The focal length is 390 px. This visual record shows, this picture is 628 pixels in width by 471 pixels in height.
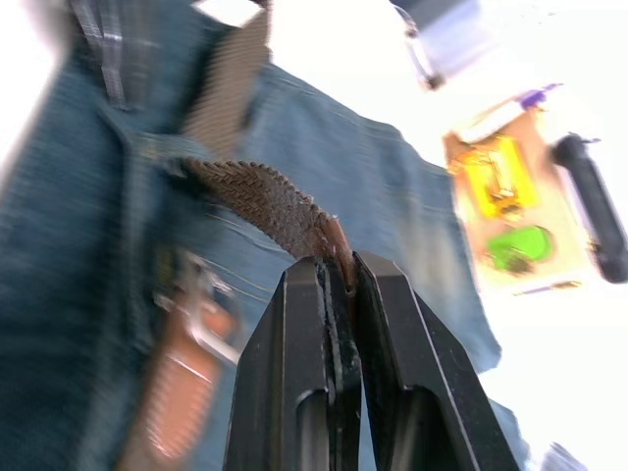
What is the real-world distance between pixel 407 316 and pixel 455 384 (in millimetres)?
13

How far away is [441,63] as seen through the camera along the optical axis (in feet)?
2.162

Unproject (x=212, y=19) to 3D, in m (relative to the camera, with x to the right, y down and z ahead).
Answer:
(-0.063, -0.131, 0.241)

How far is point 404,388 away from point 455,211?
51.2 centimetres

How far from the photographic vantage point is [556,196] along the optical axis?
21.46 inches

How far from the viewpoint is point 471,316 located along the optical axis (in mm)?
457

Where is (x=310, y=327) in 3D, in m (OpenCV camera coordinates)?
(0.000, 0.016, 0.064)

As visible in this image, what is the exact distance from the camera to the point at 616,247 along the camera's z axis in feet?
1.676

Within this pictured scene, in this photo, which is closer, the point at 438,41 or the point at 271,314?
the point at 271,314

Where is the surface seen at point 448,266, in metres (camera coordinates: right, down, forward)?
(0.165, 0.046, 0.464)

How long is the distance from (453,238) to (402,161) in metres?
0.127

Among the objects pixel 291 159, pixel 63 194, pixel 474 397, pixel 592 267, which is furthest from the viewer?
pixel 592 267

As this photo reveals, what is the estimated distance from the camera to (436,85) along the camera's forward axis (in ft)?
2.237

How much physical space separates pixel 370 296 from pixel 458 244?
469 millimetres

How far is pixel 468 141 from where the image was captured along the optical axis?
60.7 centimetres

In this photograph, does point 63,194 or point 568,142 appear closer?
point 63,194

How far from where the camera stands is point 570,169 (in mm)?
537

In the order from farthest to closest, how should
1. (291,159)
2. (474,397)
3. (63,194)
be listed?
1. (291,159)
2. (63,194)
3. (474,397)

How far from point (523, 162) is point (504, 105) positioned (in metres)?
0.090

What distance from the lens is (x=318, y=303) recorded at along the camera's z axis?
0.069 meters

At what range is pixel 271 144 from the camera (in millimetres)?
261

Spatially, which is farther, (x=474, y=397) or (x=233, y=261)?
(x=233, y=261)
